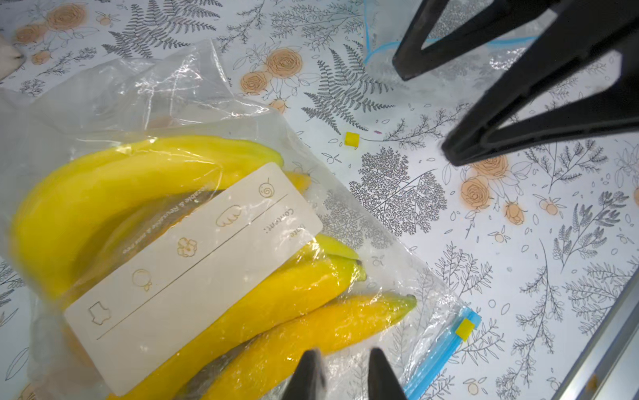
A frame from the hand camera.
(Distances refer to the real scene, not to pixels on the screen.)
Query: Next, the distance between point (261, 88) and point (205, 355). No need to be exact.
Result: 0.24 m.
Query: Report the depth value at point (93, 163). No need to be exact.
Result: 0.16 m.
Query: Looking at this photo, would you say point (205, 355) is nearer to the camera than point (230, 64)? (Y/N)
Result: Y.
